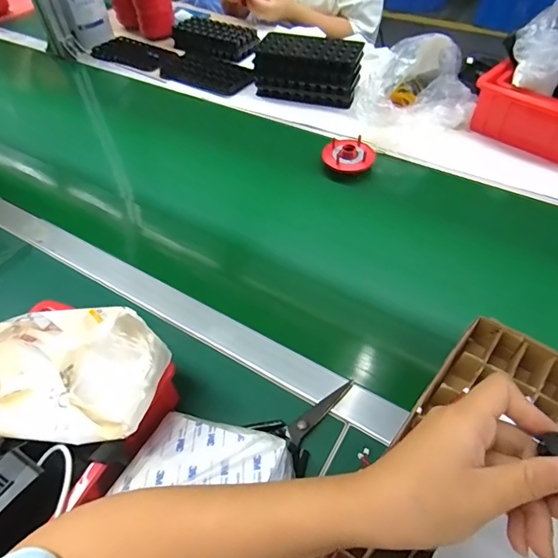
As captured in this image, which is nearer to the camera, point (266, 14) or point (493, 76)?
point (493, 76)

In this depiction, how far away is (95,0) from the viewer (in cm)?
102.3

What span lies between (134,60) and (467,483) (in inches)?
44.60

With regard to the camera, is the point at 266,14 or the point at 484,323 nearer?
the point at 484,323

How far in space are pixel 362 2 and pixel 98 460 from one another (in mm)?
1227

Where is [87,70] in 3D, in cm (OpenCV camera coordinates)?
(-51.2, -55.9, 111.8)

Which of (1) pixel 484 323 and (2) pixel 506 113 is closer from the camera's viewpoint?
(1) pixel 484 323

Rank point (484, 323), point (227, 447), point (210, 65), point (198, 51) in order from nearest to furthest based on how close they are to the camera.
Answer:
point (227, 447), point (484, 323), point (210, 65), point (198, 51)

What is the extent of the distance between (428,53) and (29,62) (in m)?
1.563

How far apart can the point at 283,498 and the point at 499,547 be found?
0.612 feet

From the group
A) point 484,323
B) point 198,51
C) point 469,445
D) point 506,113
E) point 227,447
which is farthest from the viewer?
point 198,51

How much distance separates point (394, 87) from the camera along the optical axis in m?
0.780

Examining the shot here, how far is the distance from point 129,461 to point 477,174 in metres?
0.637

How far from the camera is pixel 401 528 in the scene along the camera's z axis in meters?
0.214

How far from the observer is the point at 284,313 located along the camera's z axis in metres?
1.480

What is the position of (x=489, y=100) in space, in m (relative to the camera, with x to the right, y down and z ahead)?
(0.355, -0.300, 0.702)

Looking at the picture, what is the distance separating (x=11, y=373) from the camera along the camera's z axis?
1.248ft

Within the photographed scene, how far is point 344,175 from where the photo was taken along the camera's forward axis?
69.7 cm

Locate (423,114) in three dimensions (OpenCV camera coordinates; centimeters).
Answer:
(24.8, -28.3, 71.7)

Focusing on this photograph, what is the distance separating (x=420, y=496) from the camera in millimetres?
213

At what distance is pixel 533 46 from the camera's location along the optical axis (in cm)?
66.4

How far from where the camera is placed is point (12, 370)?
15.03 inches

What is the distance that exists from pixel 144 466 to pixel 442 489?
0.820ft
